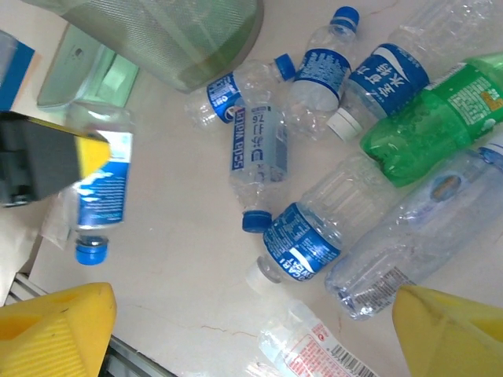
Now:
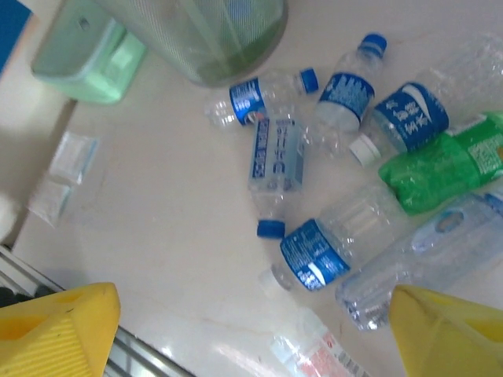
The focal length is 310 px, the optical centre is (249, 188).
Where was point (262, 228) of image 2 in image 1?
[246, 220]
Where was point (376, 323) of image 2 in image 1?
[370, 308]
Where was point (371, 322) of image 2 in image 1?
[364, 308]
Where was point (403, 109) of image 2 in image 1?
[375, 73]
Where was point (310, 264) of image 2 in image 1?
[292, 249]
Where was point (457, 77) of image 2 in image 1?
[429, 28]
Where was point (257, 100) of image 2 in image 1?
[233, 93]
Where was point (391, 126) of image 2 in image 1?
[366, 93]
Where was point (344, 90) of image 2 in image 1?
[315, 66]
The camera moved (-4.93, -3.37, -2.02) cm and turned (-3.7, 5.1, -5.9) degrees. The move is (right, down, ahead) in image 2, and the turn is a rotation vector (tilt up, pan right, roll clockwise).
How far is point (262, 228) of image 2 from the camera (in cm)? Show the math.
Match in image 1: (246, 220)
Lens distortion: small
With the camera's turn undone = (246, 220) rotated by (3.7, -5.1, 5.9) degrees = (216, 198)
Shift in x = 216 - 262 = -46 px
Pixels from centre = 216 - 249 = -33 px
Depth = (focal length × move right - pixels from centre × move ahead) / shift = (310 × (-4.93) - (-33) × (-2.02)) / (-46) = (-1528.3 - 66.66) / (-46) = -1594.96 / (-46) = 34.7 cm
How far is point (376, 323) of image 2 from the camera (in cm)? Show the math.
Match in image 1: (370, 308)
Lens distortion: small
With the camera's turn undone = (370, 308) rotated by (3.7, -5.1, 5.9) degrees = (326, 292)
Shift in x = 326 - 376 = -50 px
Pixels from centre = 326 - 249 = 77 px
Depth = (focal length × move right - pixels from centre × move ahead) / shift = (310 × (-4.93) - 77 × (-2.02)) / (-50) = (-1528.3 - (-155.54)) / (-50) = -1372.76 / (-50) = 27.5 cm
